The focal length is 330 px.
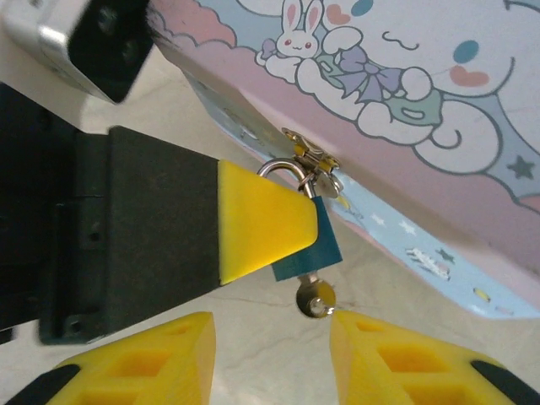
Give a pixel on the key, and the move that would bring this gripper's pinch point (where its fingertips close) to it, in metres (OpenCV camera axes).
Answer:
(313,296), offset (0.015, -0.003, 0.021)

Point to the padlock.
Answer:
(325, 251)

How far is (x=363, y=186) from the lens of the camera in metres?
0.10

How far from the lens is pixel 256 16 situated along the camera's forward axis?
11.2 cm

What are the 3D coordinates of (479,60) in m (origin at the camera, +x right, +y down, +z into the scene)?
(0.055, -0.037, 0.084)

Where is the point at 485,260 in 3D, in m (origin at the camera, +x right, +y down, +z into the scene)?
(0.056, 0.015, 0.084)

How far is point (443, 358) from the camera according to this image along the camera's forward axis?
6.5 cm

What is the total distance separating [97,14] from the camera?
110mm

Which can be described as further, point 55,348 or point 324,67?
point 55,348

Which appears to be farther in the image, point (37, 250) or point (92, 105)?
point (92, 105)

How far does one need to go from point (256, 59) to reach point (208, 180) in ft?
0.14

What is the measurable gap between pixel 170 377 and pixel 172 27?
0.383 ft

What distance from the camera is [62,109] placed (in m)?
0.13

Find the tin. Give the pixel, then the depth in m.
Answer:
[406,84], 0.090 m

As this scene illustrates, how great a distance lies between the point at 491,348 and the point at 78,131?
0.645 ft

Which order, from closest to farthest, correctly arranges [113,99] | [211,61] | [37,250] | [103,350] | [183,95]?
[103,350] < [37,250] < [211,61] < [113,99] < [183,95]

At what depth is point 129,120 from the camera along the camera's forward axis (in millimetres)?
257

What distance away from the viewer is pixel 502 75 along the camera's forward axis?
0.08 meters

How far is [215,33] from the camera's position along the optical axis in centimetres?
11.5

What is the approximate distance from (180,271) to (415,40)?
0.299 feet
